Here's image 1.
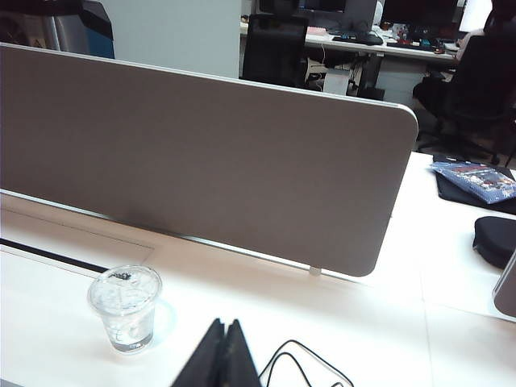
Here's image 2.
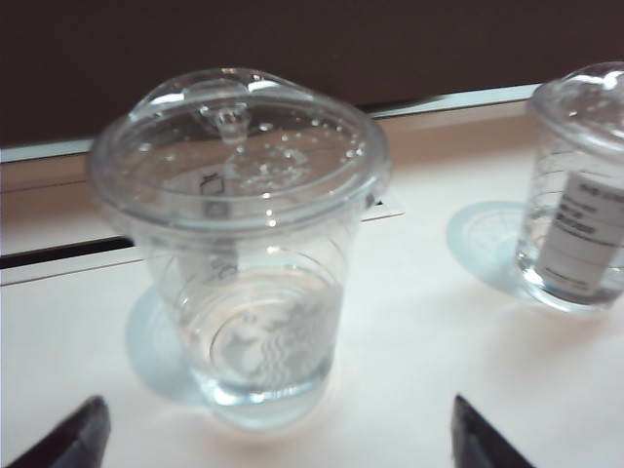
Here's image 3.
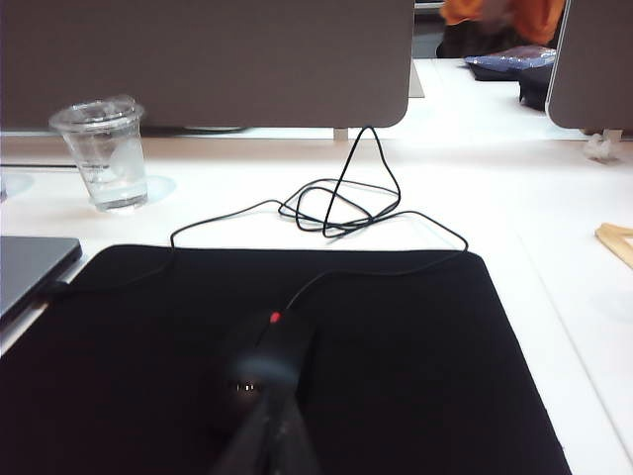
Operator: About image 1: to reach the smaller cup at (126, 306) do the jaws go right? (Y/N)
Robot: N.
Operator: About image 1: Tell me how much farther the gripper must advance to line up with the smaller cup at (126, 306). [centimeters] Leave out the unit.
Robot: 26.8
